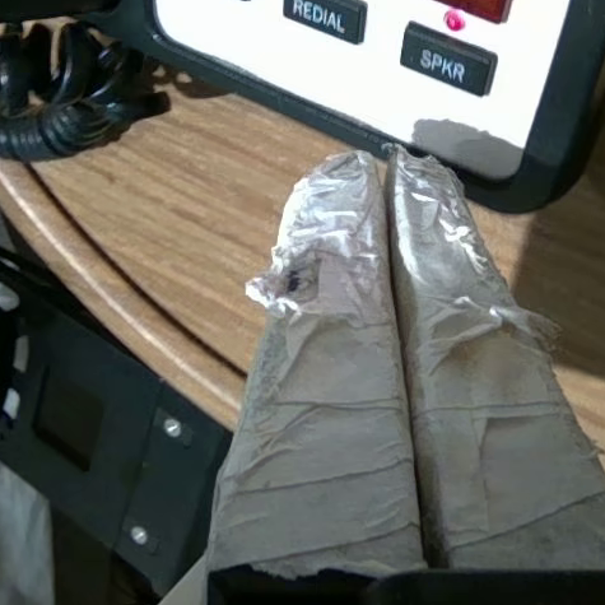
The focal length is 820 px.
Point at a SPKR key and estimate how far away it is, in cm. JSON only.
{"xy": [447, 59], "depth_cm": 11.8}
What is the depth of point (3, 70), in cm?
16.1
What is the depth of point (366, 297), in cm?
9.5
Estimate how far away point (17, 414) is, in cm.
56.2
